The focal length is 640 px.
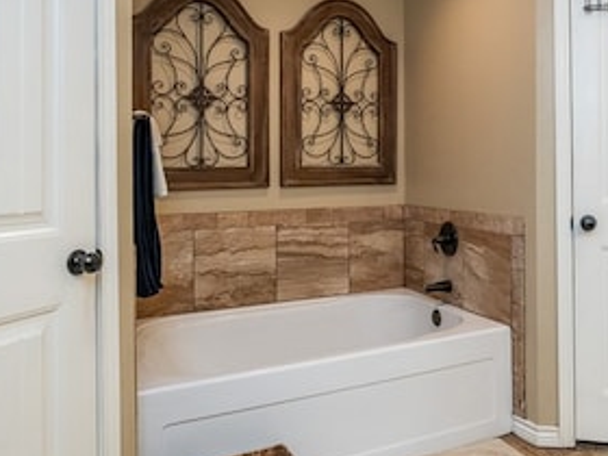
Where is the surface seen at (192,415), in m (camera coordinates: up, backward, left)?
(-0.61, -2.34, 0.34)

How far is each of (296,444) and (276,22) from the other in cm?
209

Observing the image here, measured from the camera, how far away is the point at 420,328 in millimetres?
3346

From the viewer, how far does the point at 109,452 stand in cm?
200

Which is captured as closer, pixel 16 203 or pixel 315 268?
pixel 16 203

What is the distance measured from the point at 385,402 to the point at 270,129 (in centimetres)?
157

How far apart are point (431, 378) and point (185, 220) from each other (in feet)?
4.76

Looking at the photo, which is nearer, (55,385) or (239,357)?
(55,385)

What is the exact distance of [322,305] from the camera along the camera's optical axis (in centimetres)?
348

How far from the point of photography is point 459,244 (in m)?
3.14

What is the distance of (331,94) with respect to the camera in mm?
3543

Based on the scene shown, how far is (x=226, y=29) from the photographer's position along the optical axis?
3338 millimetres

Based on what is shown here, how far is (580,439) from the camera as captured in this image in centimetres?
256

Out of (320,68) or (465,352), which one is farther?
(320,68)

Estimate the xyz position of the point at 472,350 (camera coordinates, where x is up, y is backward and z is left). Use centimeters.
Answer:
(-53, -271, -72)

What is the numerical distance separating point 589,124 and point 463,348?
1.08 m

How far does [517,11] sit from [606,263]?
115cm

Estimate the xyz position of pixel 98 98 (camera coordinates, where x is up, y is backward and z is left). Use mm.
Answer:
(359, -1887, 533)

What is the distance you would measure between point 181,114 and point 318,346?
4.46ft

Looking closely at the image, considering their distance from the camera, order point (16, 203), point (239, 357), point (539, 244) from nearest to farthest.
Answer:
point (16, 203), point (539, 244), point (239, 357)

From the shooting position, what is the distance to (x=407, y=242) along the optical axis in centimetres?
370

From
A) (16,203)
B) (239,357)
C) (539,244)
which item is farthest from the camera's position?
(239,357)

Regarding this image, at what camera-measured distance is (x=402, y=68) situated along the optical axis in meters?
3.64
